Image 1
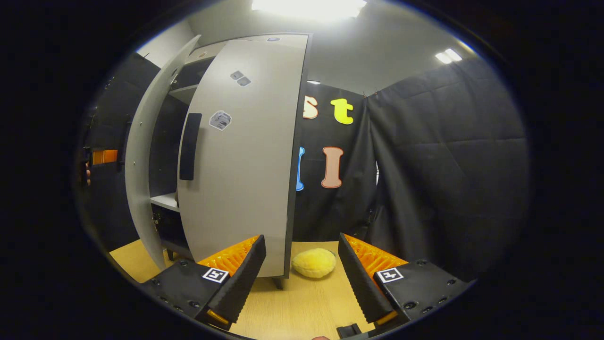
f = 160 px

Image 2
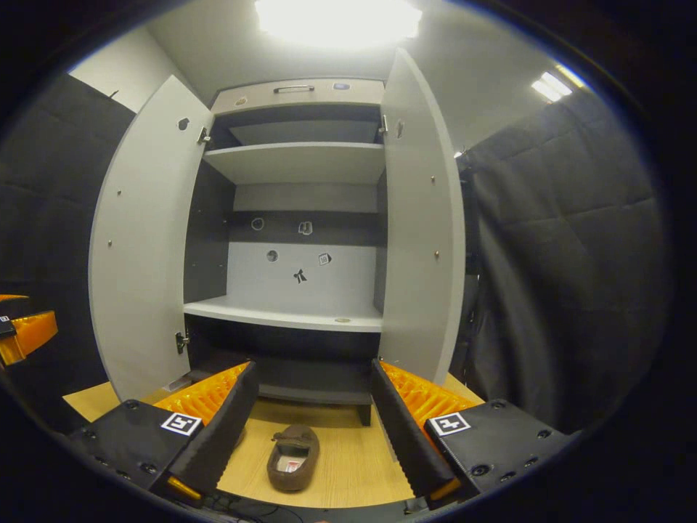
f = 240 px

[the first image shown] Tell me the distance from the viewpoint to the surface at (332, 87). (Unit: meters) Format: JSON {"answer_m": 1.130}
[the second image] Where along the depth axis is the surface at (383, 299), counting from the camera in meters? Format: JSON {"answer_m": 0.557}
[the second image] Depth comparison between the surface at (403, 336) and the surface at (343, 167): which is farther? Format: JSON {"answer": "surface at (343, 167)"}
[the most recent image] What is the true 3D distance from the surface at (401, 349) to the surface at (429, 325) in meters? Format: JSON {"answer_m": 0.103}
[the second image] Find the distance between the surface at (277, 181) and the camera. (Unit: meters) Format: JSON {"answer_m": 0.702}
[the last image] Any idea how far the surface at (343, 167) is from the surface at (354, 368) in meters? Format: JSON {"answer_m": 0.645}
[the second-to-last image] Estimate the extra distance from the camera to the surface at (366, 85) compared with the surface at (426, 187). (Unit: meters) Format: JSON {"answer_m": 0.559}
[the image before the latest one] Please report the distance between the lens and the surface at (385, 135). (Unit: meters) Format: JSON {"answer_m": 0.947}
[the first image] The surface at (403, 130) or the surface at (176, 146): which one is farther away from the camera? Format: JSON {"answer": "surface at (403, 130)"}
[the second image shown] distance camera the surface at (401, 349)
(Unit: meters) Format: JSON {"answer_m": 0.309}
